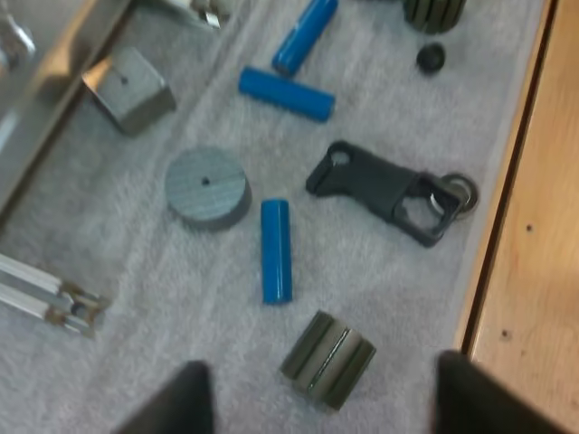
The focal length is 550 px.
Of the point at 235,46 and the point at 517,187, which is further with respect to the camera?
the point at 235,46

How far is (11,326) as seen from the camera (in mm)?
341

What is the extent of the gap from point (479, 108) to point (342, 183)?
0.365 ft

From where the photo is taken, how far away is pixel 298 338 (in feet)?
1.10

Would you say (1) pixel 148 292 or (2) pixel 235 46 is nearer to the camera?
(1) pixel 148 292

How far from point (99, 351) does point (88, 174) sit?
0.382 feet

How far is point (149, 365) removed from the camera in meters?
0.33

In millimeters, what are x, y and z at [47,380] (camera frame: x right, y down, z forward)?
(-151, 91, 332)

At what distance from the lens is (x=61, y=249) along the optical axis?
0.35 meters

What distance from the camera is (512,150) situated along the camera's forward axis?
1.207 feet

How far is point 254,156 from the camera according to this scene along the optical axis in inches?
14.55

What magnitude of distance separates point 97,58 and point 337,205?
196 mm

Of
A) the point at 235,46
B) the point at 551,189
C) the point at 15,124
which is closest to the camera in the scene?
the point at 15,124

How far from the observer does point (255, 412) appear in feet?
1.06

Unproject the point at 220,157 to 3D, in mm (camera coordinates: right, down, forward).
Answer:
(-49, -43, 339)

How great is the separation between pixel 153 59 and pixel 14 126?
0.364 feet

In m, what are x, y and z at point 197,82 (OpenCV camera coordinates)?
(-0.072, -0.101, 0.386)

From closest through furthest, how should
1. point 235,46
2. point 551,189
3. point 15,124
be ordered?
1. point 15,124
2. point 551,189
3. point 235,46

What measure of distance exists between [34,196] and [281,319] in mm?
182

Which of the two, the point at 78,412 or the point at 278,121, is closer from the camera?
the point at 78,412

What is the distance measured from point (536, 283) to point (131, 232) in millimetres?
256

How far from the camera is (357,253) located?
349mm

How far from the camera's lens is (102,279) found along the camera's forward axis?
0.35 m
